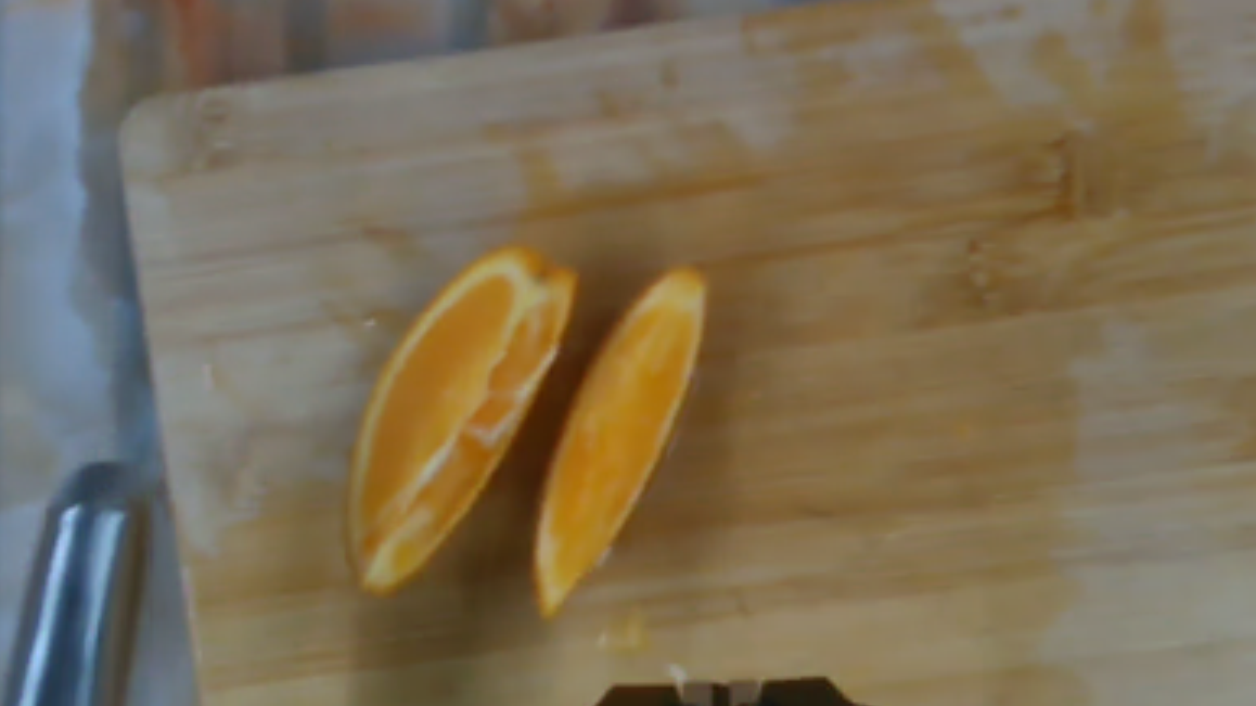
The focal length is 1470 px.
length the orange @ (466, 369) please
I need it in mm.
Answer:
Roughly 78 millimetres at its longest.
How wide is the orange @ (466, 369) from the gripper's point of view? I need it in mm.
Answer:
About 33 millimetres.
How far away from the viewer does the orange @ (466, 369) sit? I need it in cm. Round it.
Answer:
The camera is 32 centimetres from the orange @ (466, 369).
